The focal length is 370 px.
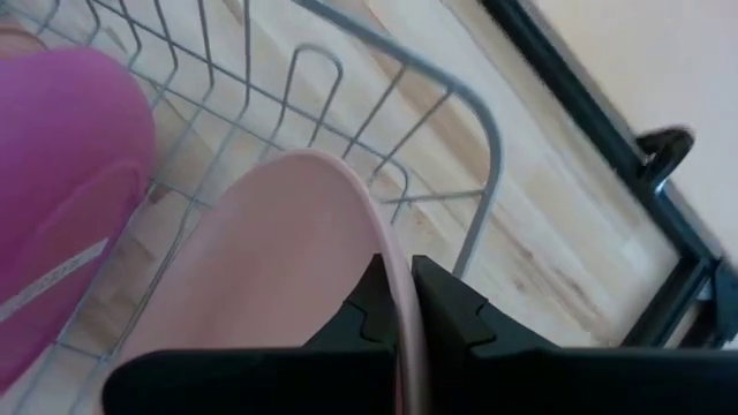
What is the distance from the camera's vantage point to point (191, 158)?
0.28 meters

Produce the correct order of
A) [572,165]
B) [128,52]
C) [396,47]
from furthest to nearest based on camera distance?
[572,165], [396,47], [128,52]

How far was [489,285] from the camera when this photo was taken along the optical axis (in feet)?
1.09

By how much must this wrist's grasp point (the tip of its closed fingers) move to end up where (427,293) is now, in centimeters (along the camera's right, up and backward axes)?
(0.1, 0.0, 2.5)

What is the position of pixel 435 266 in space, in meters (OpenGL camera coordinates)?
(0.016, -0.015, -0.096)

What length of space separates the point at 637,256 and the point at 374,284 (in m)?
0.40

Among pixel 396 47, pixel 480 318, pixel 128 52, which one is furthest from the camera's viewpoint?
pixel 396 47

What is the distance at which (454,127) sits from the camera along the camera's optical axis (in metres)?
0.34

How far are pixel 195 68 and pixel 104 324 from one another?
19.8 centimetres

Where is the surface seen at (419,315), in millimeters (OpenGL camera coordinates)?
(10, -24, -85)

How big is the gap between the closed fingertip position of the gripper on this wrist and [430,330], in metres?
0.03

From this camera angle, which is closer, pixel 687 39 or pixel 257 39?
pixel 257 39

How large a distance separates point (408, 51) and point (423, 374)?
0.31m

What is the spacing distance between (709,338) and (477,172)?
0.937 feet

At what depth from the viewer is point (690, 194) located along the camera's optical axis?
0.42 meters

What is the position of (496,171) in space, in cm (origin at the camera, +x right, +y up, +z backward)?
(11.2, 3.6, -34.2)

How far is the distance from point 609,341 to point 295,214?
35.4cm

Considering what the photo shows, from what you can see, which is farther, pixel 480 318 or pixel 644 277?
pixel 644 277

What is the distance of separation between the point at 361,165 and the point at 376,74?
8.2 centimetres

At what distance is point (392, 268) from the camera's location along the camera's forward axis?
87 millimetres

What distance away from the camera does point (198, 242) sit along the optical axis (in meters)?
0.19

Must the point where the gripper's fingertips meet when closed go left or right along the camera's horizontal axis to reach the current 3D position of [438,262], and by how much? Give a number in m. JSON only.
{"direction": "right", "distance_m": 0.045}

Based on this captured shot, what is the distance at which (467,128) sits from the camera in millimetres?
343

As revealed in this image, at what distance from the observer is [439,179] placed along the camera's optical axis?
0.33 meters

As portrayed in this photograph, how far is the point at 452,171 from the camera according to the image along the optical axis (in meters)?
0.34

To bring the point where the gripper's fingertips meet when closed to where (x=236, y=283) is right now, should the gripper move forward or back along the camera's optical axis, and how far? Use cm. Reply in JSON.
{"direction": "forward", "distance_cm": 6.5}
